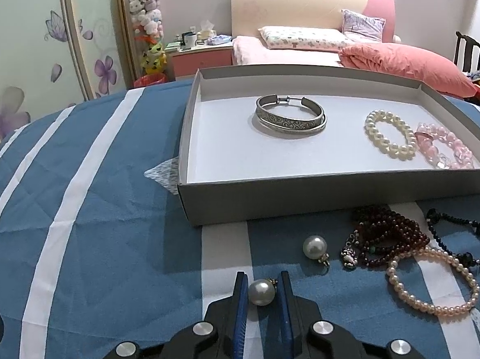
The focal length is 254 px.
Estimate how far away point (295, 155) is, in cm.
19.9
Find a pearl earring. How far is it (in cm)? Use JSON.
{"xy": [261, 292], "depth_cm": 11.8}
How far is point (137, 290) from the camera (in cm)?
12.4
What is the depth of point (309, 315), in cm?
8.5
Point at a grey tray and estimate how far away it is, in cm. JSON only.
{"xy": [346, 201], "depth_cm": 15.3}
